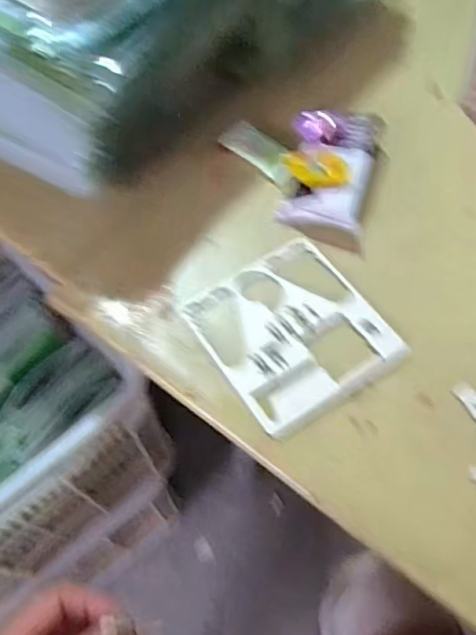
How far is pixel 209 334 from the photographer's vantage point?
0.457 metres

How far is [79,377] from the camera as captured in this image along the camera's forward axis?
66.5 centimetres

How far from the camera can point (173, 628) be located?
1.000 metres

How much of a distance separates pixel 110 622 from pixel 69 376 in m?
0.374

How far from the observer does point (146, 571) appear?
104.2 centimetres

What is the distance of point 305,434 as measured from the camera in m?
0.409

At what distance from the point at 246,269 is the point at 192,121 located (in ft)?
0.709

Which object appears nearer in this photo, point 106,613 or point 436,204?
point 106,613

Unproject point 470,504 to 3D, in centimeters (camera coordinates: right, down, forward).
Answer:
(17.1, 13.8, 38.8)

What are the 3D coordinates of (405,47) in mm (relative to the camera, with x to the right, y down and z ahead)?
(209, -336, 684)

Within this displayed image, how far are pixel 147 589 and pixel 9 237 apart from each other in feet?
2.628

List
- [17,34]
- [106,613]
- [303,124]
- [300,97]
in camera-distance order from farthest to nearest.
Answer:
1. [300,97]
2. [303,124]
3. [17,34]
4. [106,613]

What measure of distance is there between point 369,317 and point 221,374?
5.47 inches

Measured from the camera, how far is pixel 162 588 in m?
1.032

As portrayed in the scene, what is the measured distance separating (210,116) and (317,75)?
149 millimetres

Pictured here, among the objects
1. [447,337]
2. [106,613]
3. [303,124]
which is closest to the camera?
[106,613]

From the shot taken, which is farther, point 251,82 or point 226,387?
point 251,82

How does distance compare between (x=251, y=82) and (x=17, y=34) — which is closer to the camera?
(x=17, y=34)

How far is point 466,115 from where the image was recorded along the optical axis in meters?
0.615

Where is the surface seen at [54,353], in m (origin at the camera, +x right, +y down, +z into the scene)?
(-0.242, 0.047, 0.688)

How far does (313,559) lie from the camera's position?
3.289ft

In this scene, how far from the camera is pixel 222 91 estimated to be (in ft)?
2.000

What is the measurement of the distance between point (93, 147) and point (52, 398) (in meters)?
0.326
